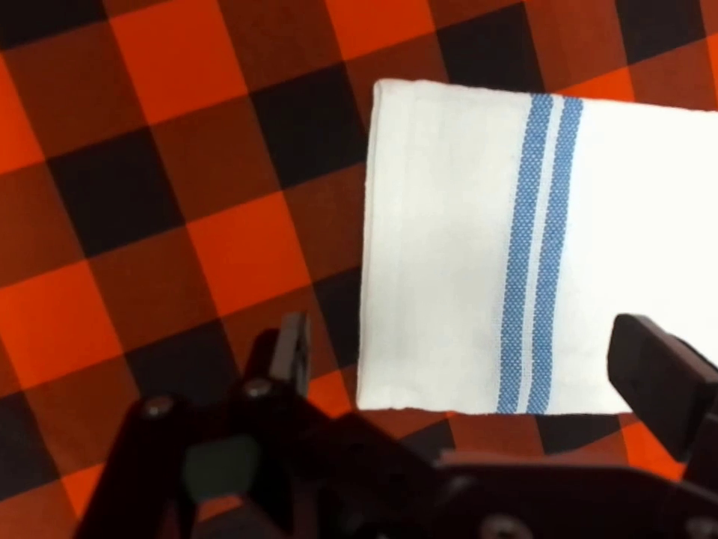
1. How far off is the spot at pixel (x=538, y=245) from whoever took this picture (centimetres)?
24.5 cm
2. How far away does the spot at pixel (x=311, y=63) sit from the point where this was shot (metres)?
0.221 m
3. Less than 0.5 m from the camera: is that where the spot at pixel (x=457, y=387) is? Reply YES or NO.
YES
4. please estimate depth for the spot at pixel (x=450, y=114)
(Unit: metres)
0.230 m
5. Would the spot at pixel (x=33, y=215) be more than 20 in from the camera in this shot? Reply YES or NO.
NO
